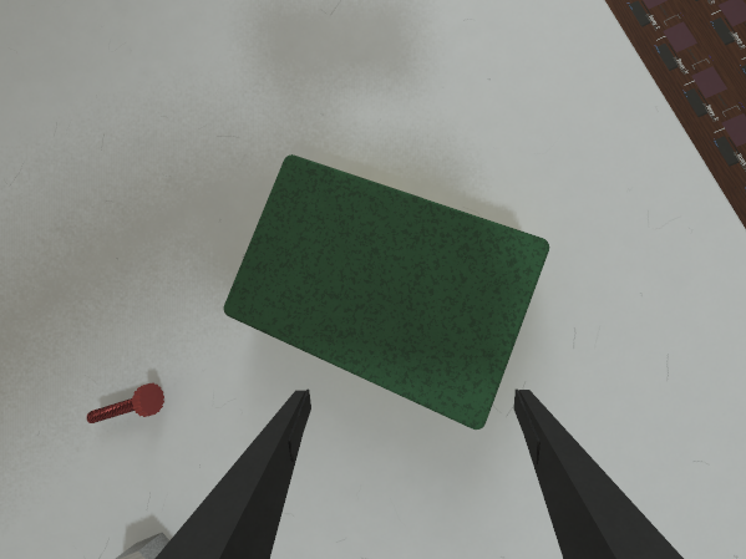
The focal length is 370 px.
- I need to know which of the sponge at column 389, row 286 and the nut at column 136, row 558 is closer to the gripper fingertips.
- The sponge.
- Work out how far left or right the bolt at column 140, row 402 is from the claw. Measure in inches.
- Left 4.7 in.
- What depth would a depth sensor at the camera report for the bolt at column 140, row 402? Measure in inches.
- Roughly 6.5 in.
